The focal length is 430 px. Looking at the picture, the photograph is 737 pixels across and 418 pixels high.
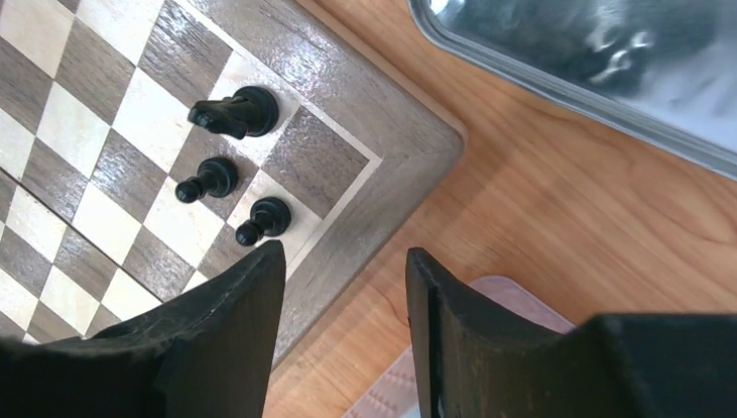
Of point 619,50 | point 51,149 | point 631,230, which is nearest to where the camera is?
point 619,50

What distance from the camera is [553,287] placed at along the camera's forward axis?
0.576ft

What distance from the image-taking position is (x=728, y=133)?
0.141m

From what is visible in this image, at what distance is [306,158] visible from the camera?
15.5 centimetres

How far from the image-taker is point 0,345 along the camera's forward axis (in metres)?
0.038

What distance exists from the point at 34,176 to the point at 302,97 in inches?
5.49

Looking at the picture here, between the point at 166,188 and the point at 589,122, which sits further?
the point at 166,188

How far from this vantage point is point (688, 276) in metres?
0.161

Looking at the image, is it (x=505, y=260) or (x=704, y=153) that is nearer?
(x=704, y=153)

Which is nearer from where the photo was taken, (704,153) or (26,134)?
(704,153)

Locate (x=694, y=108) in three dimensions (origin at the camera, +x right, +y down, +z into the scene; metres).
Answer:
(0.106, -0.033, 0.140)

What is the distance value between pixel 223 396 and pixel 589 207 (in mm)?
139

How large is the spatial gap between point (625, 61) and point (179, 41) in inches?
5.99

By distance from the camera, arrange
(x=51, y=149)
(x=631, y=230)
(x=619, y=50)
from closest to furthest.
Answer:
1. (x=619, y=50)
2. (x=631, y=230)
3. (x=51, y=149)

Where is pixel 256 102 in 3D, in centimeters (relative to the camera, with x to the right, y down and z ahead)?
(-3.9, -3.7, 14.8)

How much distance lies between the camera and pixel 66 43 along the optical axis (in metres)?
0.165

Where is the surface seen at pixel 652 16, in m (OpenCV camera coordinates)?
(0.088, -0.060, 0.133)

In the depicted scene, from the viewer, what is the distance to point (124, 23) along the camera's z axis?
6.11 inches

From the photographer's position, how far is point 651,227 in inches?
6.22

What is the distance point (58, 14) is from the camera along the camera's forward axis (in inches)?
6.33

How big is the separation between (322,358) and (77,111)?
158 millimetres

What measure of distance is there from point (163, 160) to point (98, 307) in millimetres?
95

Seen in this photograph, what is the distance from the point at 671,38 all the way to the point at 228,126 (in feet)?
0.461
